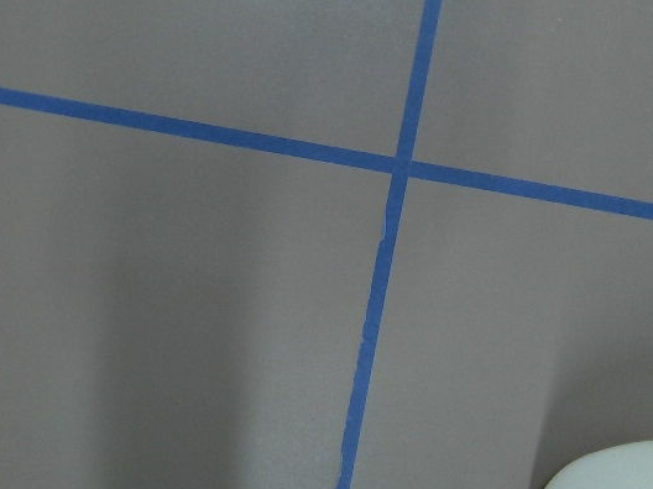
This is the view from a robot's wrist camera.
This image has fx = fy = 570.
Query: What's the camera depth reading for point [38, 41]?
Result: 344 mm
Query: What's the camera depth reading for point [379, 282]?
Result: 352 mm
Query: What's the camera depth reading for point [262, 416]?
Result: 351 mm
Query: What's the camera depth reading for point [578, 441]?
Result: 357 mm
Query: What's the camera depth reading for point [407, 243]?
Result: 352 mm
